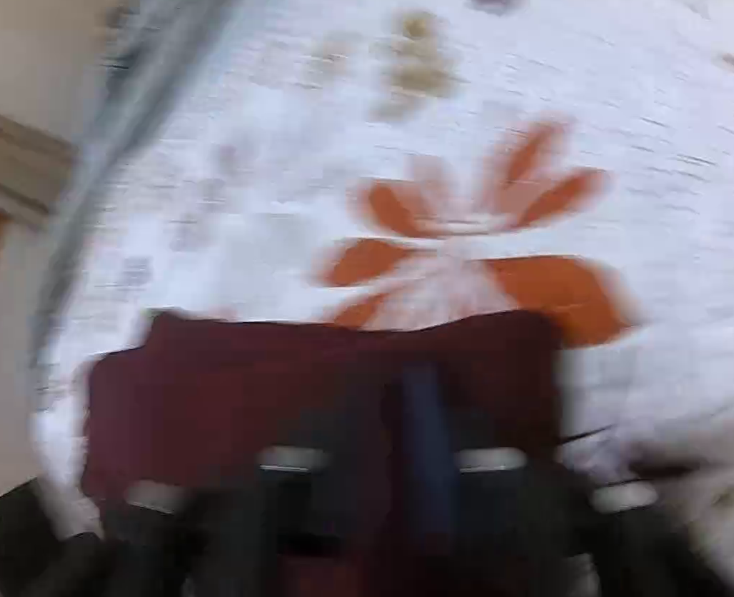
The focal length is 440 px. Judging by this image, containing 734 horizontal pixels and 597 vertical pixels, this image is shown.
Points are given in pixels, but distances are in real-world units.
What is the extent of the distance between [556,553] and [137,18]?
4.653 ft

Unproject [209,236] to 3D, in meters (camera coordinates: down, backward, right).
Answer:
(-0.061, -0.425, -0.162)

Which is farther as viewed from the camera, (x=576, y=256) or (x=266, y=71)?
(x=266, y=71)

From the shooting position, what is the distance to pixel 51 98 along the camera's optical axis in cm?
145.6

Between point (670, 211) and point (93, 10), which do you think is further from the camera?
point (93, 10)

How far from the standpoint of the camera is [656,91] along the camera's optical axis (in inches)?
5.18

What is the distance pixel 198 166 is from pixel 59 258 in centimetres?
65.0

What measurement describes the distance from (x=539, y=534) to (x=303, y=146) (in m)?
0.318

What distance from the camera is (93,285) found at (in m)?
0.801

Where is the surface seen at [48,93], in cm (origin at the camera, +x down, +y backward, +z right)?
(-89.1, -144.2, -148.6)

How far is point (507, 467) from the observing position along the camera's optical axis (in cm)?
8.2

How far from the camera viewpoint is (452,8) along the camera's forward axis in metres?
0.237

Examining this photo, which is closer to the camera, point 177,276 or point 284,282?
point 284,282

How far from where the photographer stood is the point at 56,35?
1.443 metres

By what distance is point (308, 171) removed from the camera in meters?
0.308

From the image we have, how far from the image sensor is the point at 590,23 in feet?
0.523

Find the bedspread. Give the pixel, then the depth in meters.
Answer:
(640, 123), 0.135 meters

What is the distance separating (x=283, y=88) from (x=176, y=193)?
28.3 centimetres
